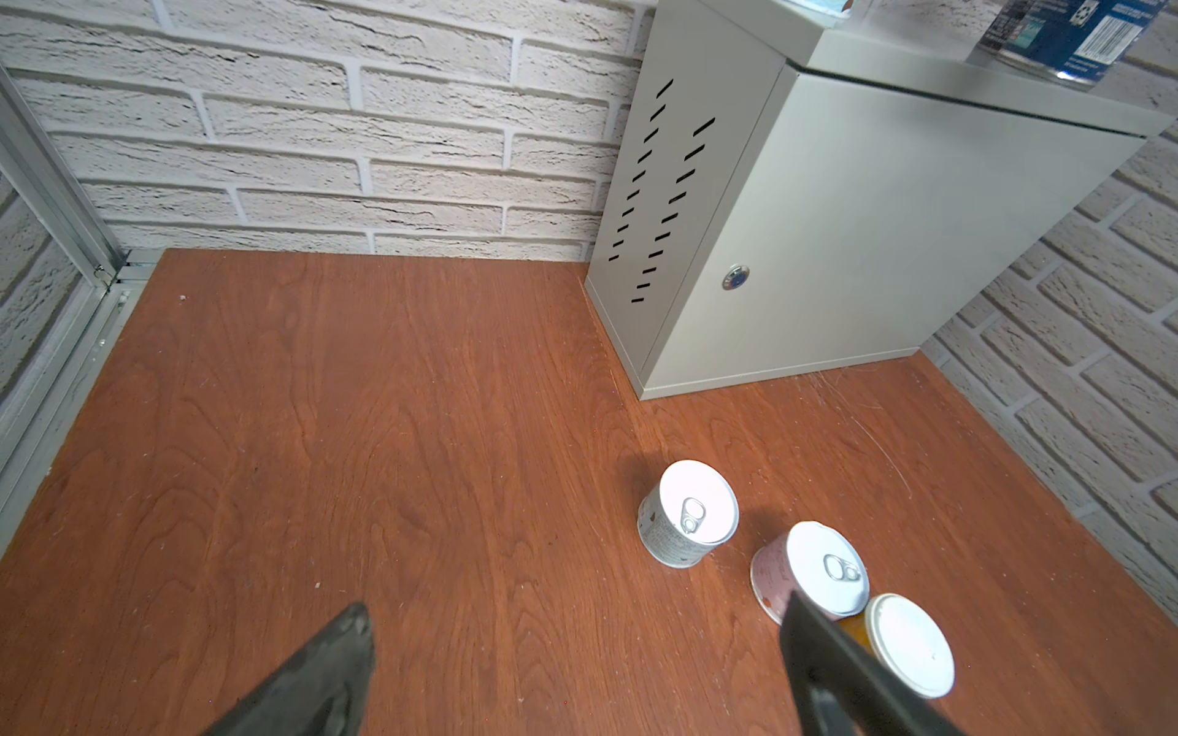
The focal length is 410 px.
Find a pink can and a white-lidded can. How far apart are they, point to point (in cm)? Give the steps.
Pink can: pixel (807, 560), depth ≈ 36.2 cm
White-lidded can: pixel (689, 514), depth ≈ 36.6 cm
Gap across the image ≈ 11.0 cm
Depth gap = 36.6 − 36.2 = 0.4 cm
Total distance = √(gap across the image² + depth gap²) = √(11.0² + 0.4²) = 11.0 cm
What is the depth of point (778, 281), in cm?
42.6
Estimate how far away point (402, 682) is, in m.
0.301
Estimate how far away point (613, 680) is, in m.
0.331
